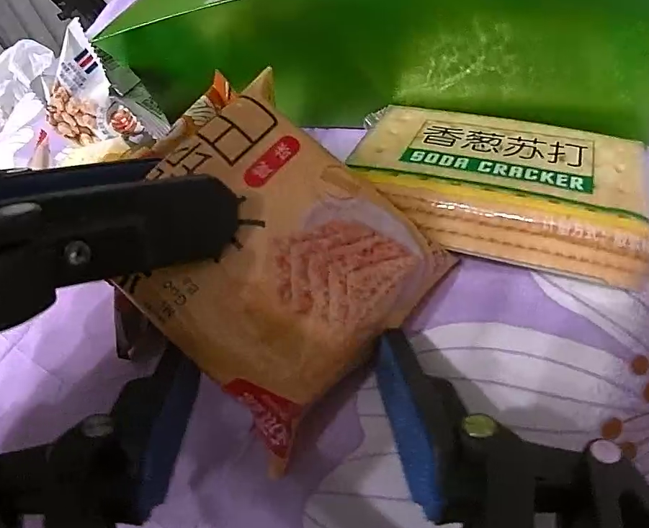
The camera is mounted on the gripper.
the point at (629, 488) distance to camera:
58 millimeters
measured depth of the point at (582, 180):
110 millimeters
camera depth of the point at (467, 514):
66 millimeters
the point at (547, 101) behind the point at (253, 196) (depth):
32 millimeters
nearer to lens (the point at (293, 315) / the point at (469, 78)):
the point at (293, 315)
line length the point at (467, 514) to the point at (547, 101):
131 millimeters
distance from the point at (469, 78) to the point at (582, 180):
56 millimeters
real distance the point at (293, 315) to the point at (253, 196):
29 millimeters
